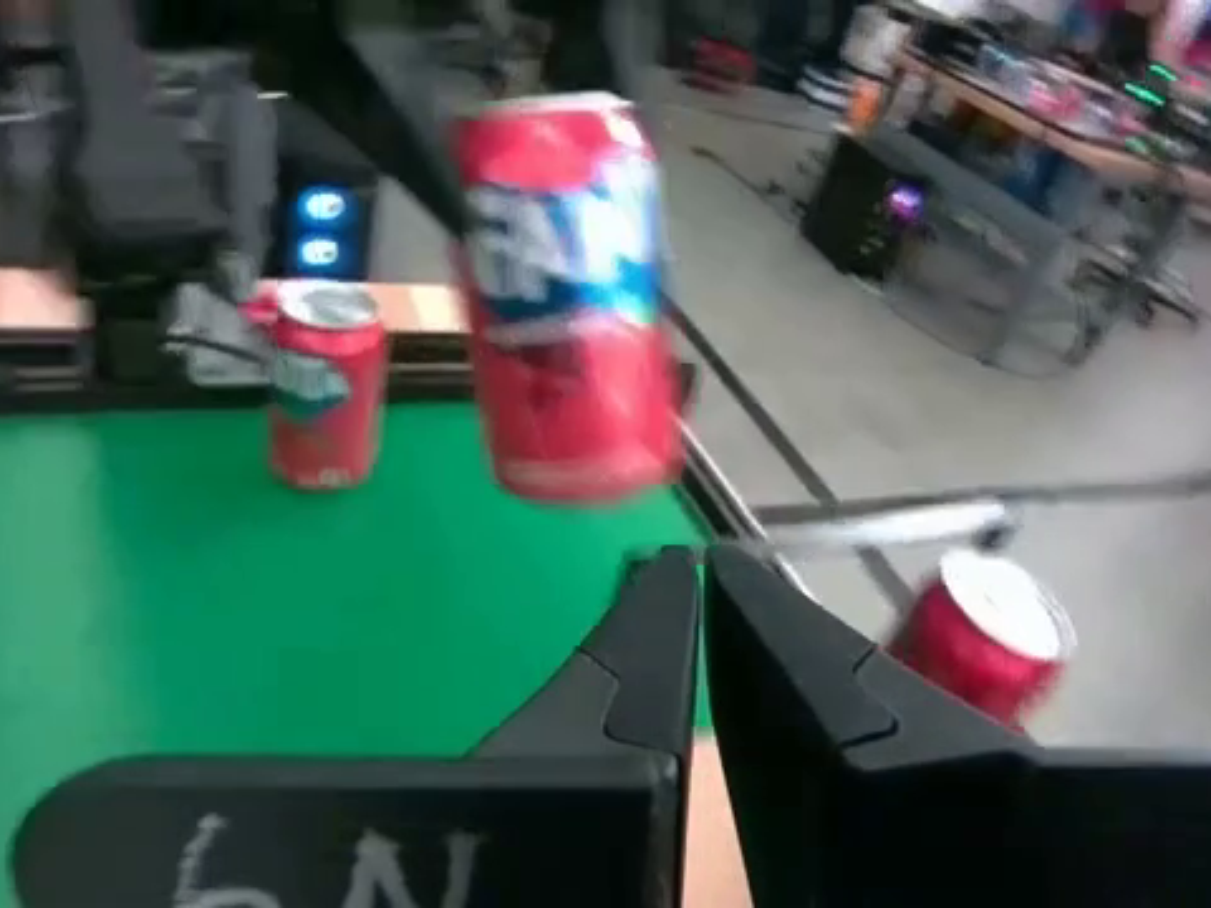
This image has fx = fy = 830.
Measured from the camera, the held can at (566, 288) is 23.0 centimeters away.
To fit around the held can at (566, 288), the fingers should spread 5.7 centimeters.
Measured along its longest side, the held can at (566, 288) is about 11.6 centimeters.
